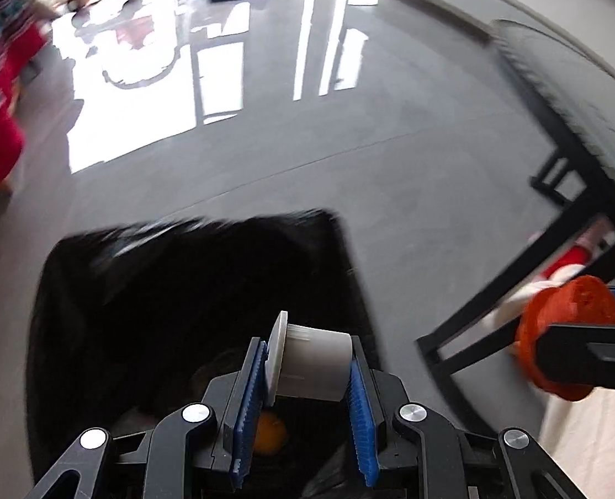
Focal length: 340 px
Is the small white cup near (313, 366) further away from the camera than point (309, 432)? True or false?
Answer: false
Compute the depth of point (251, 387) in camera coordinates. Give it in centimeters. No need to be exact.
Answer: 9 centimeters
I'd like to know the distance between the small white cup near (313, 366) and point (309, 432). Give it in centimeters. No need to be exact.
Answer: 36 centimeters
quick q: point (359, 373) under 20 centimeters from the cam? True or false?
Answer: true
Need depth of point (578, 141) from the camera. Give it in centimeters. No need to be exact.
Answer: 20 centimeters
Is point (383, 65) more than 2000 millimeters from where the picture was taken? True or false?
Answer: false
